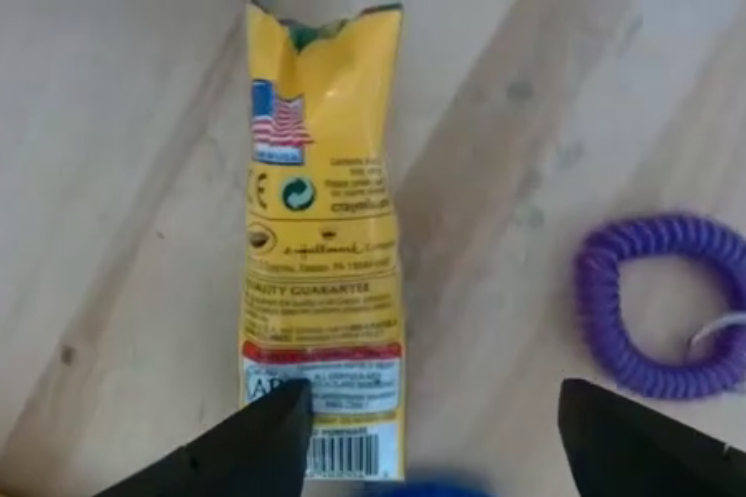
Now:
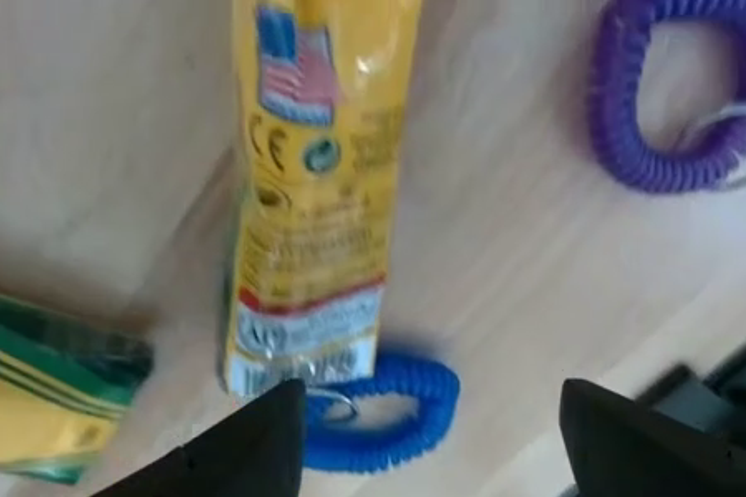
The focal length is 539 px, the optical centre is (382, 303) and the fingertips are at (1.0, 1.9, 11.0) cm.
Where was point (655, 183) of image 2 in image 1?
[669, 391]
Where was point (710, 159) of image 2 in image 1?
[722, 365]
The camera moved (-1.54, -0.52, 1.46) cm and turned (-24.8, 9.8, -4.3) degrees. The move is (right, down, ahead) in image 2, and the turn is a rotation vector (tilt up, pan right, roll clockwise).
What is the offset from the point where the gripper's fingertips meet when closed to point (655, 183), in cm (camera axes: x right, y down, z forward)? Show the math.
Match in image 1: (669, 391)
Lens distortion: small
Without the rotation = (669, 391) rotated by (24.8, -9.8, 4.3) degrees = (564, 172)
Disparity in x = 564 - 655 = -91 px
Pixels from centre = 564 - 382 = 182 px
Depth = (focal length * move right - pixels from centre * move ahead) / disparity = (539 * (-1.54) - 182 * 1.46) / (-91) = (-830.06 - 265.72) / (-91) = -1095.78 / (-91) = 12.0 cm
Right of the camera = (x - centre x) * depth / focal length = (655 - 382) * 12.0 / 539 = 6.1 cm
Down from the camera = (y - centre y) * depth / focal length = (183 - 303) * 12.0 / 539 = -2.7 cm
Offset = (right, down, depth) - fingertips = (6.1, -2.7, 12.0) - (1.0, 1.9, 11.0) = (5.1, -4.6, 1.0) cm
Is that point where the fingertips would close? no
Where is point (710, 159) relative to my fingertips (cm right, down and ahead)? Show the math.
Match in image 1: (722, 365)
Lens distortion: small
Without the rotation = (722, 365) rotated by (24.8, -9.8, 4.3) degrees = (616, 152)
Disparity in x = 616 - 710 = -94 px
Pixels from centre = 616 - 382 = 234 px
Depth = (focal length * move right - pixels from centre * move ahead) / disparity = (539 * (-1.54) - 234 * 1.46) / (-94) = (-830.06 - 341.64) / (-94) = -1171.7 / (-94) = 12.5 cm
Right of the camera = (x - centre x) * depth / focal length = (710 - 382) * 12.5 / 539 = 7.6 cm
Down from the camera = (y - centre y) * depth / focal length = (159 - 303) * 12.5 / 539 = -3.3 cm
Offset = (right, down, depth) - fingertips = (7.6, -3.3, 12.5) - (1.0, 1.9, 11.0) = (6.6, -5.2, 1.5) cm
Is that point where the fingertips would close? no
